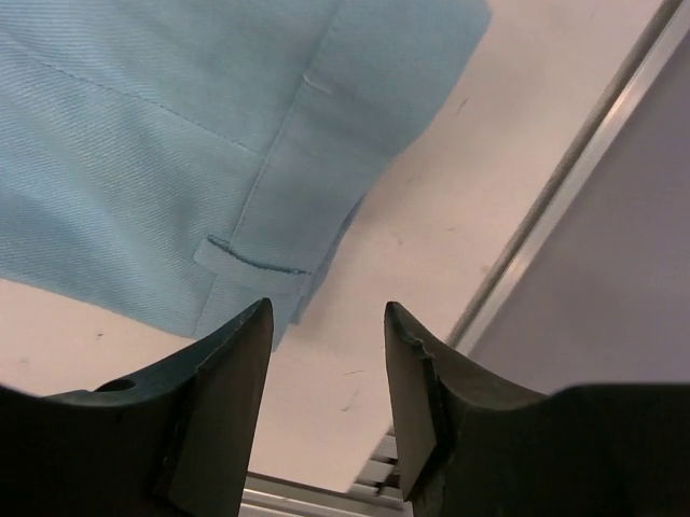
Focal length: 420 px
### What's the depth to pixel (25, 294)?
approximately 21.9 cm

### Work out how far pixel (25, 294) is from pixel (28, 233).
approximately 5.1 cm

### How far is pixel (36, 38) located from pixel (576, 371)?
approximately 30.4 cm

### For this image, determine the depth of pixel (36, 38).
approximately 15.1 cm

### Looking at this photo, is pixel (576, 371) or pixel (91, 470) farther from where the picture was taken?
pixel (576, 371)

### Compute the depth of pixel (288, 305) in camera coordinates.
approximately 21.3 cm

